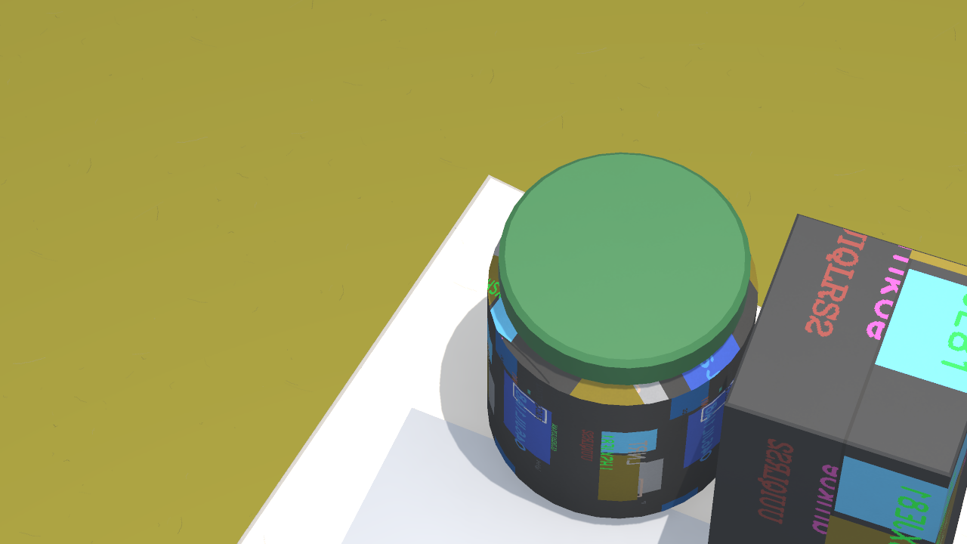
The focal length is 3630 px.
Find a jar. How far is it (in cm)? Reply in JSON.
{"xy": [616, 333], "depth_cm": 115.3}
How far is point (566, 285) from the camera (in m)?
1.162
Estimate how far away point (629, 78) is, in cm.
219.7
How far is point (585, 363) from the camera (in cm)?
115.1
